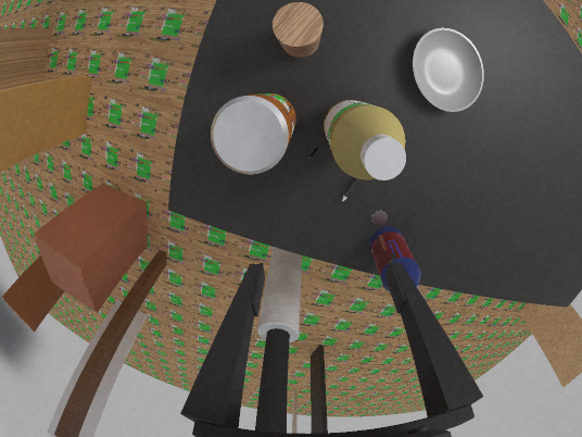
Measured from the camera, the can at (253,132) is 18.0 centimeters away.
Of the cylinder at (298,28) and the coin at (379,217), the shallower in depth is the cylinder.
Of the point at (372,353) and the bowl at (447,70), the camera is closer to the bowl at (447,70).
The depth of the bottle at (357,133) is 16.8 centimeters.
